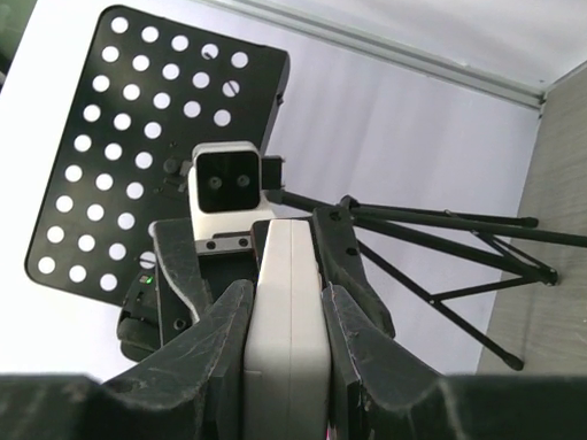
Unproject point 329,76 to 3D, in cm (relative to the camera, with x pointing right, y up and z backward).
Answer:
(6.6, 26.3, -92.1)

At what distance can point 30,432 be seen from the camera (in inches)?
1.26

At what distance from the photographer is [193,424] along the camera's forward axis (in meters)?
0.061

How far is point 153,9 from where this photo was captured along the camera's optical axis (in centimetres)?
91.5

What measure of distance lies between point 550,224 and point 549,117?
21.8 centimetres

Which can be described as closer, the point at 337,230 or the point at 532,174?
the point at 337,230

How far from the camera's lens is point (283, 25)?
918 millimetres

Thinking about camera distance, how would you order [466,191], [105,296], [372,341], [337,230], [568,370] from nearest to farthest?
[372,341] < [337,230] < [568,370] < [105,296] < [466,191]

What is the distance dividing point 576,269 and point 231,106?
1.632 ft

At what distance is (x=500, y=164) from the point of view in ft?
2.997

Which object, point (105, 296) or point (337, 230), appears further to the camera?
point (105, 296)

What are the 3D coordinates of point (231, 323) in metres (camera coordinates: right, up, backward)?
(-0.013, -0.022, -0.106)

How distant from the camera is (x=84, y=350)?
33.24 inches

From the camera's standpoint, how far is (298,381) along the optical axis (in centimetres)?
9.5

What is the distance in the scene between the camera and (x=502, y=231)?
57.2cm

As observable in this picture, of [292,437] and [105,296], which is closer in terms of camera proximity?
[292,437]

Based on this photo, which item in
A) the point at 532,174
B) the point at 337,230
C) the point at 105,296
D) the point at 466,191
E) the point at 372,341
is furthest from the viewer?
the point at 466,191

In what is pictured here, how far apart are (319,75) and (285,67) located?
22.8 cm

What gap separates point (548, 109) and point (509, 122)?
93 millimetres

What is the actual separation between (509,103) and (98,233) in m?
0.753

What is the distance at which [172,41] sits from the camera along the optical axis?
68.9 centimetres

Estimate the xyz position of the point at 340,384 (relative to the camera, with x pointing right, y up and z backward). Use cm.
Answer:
(0.8, -2.9, -8.7)

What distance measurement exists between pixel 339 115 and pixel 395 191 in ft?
0.565
